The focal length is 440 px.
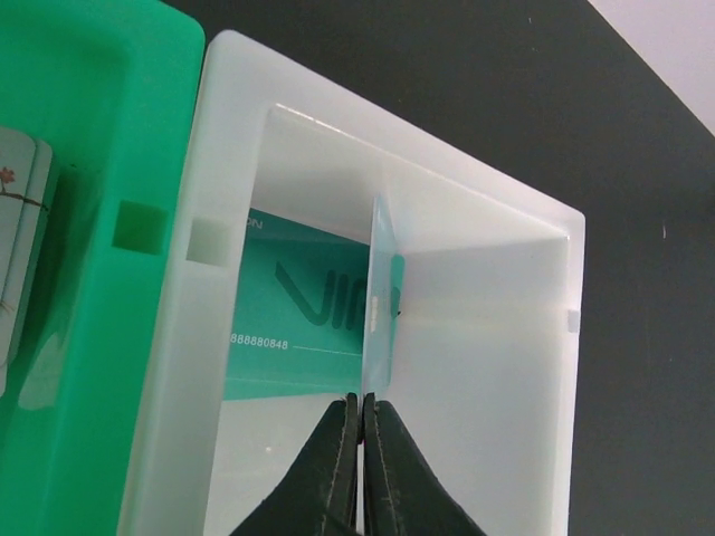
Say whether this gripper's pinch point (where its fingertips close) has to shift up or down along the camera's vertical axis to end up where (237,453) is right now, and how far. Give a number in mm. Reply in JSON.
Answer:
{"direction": "down", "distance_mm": 27}

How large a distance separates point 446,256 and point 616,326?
22.4 centimetres

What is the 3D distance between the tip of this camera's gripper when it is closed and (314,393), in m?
0.066

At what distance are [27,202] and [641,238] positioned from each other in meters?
0.400

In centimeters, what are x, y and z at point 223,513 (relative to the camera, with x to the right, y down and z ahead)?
(-4.4, 7.8, 14.1)

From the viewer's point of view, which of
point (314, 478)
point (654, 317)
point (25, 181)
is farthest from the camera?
point (654, 317)

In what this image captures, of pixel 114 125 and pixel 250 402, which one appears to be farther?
pixel 250 402

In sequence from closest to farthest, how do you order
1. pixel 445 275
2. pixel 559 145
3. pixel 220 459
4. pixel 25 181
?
pixel 25 181
pixel 220 459
pixel 445 275
pixel 559 145

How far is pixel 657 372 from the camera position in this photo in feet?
1.191

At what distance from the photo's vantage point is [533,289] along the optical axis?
0.458 feet

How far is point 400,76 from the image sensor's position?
20.3 cm

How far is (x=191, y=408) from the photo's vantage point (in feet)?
0.210

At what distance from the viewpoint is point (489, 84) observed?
9.57 inches

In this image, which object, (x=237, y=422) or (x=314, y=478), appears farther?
(x=237, y=422)

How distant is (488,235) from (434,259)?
3.4 cm

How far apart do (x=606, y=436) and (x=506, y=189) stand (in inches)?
10.52

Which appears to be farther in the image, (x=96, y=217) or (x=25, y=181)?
(x=25, y=181)

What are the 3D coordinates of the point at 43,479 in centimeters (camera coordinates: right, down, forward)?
(-4.0, 2.7, 5.6)

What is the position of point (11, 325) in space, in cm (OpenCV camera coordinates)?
(-7.8, 1.2, 9.8)

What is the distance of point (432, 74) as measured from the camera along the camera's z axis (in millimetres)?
216

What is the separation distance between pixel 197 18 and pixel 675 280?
0.434 m

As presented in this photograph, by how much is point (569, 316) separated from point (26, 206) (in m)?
0.147

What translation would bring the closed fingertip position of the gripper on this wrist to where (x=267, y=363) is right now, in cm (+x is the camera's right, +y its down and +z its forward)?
(-3.1, -0.3, 4.9)

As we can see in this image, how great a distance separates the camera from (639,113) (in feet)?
1.202

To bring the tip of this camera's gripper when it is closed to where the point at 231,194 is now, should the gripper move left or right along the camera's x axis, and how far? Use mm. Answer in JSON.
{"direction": "left", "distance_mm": 21}

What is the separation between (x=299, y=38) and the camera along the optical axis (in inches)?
6.75

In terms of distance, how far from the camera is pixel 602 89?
327mm
